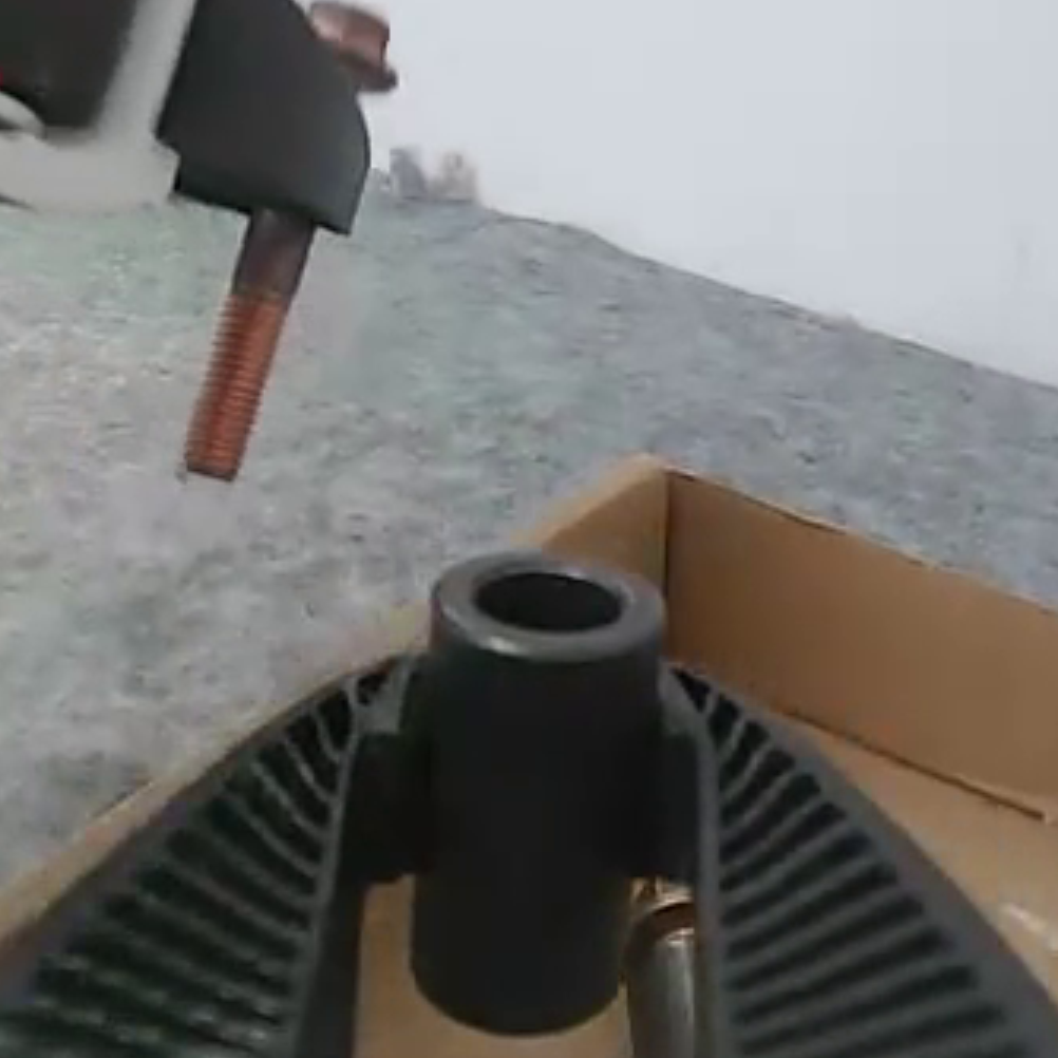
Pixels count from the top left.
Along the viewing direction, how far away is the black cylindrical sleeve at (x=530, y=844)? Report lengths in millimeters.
112 mm.
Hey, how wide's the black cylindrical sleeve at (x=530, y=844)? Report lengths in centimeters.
1.9 cm.
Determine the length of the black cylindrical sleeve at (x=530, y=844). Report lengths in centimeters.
4.0 cm.
